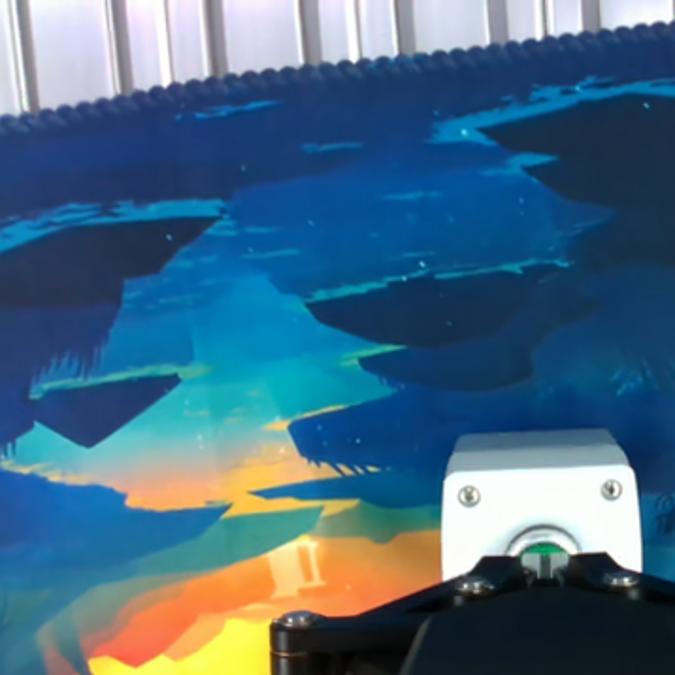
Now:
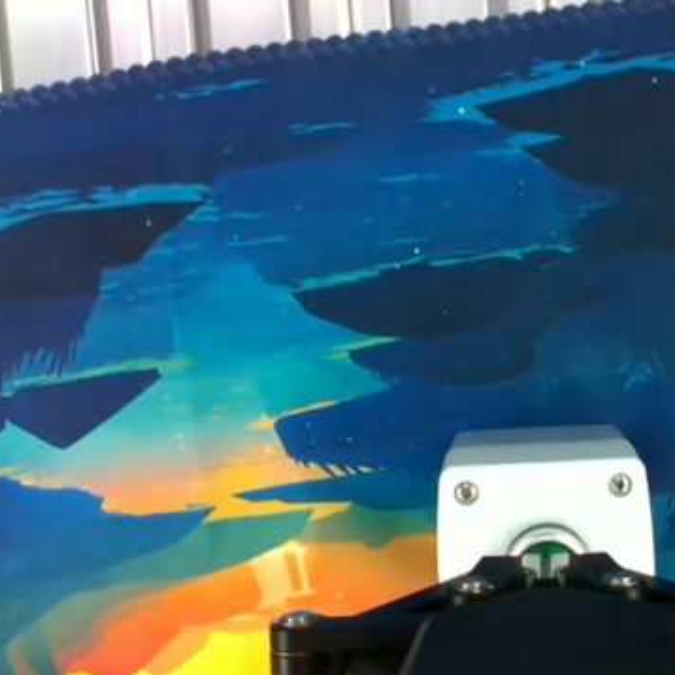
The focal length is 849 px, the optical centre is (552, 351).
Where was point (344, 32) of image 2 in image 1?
[353, 58]
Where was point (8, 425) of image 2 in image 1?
[36, 425]
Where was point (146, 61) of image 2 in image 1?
[165, 83]
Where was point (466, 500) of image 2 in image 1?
[469, 503]
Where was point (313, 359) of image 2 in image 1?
[325, 365]
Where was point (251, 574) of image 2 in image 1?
[266, 566]
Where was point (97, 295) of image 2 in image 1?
[119, 303]
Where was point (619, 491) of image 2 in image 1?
[610, 495]
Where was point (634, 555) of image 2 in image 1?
[627, 554]
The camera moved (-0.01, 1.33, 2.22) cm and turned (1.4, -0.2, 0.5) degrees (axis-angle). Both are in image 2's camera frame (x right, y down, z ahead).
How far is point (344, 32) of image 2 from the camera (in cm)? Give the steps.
Match in image 1: (353, 58)
Lens distortion: small
With the camera's turn undone = (353, 58) rotated by (-1.4, 0.2, -0.5) degrees = (355, 83)
Shift in y = 83 - 32 = 51 px
Pixels from centre = 83 - 351 = -268 px
Depth = (focal length · move down - pixels from centre · move ahead) / shift = (849 · 1.33 - (-268) · 2.22) / 51 = (1129.17 - (-594.96)) / 51 = 1724.13 / 51 = 33.8 cm
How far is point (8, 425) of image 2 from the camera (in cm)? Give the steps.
Match in image 1: (36, 425)
Lens distortion: small
With the camera's turn undone = (36, 425) rotated by (-1.4, 0.2, -0.5) degrees = (40, 450)
Shift in x = 40 - 8 = 32 px
Pixels from centre = 40 - 552 = -512 px
Depth = (focal length · move right - pixels from centre · move ahead) / shift = (849 · (-0.01) - (-512) · 2.22) / 32 = (-8.49 - (-1136.64)) / 32 = 1128.15 / 32 = 35.3 cm
